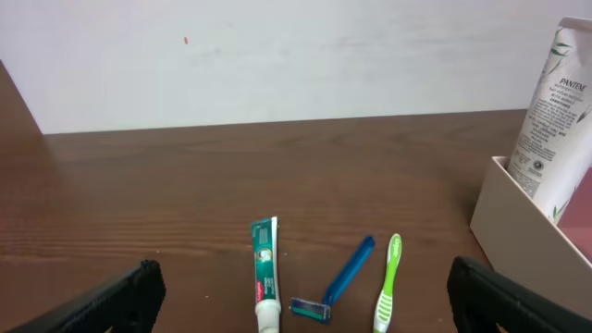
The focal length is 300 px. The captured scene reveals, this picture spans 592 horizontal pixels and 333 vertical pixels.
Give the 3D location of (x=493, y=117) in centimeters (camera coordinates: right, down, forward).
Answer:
(38.4, -9.9, 58.6)

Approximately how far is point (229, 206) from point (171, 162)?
0.574ft

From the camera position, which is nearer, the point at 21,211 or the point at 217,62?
the point at 21,211

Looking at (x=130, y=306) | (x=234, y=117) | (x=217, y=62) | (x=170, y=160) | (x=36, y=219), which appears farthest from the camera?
(x=234, y=117)

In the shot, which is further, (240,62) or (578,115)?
(240,62)

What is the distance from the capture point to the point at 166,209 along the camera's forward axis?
0.40 metres

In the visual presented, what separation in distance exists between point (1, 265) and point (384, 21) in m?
0.62

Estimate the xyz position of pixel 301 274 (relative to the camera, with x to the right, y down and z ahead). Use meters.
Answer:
(0.003, 0.106, 0.298)

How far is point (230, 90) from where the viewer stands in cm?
58.2

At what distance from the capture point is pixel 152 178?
464mm

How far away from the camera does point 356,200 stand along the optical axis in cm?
39.1

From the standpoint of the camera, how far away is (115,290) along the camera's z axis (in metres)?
0.07

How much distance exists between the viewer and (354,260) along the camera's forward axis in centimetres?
30.0

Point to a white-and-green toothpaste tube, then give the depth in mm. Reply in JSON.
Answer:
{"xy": [264, 268], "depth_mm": 281}

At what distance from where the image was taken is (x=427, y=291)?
27.3 cm

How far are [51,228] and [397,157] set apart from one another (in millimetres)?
488

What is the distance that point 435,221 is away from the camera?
34.9 cm

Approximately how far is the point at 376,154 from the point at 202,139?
323 mm
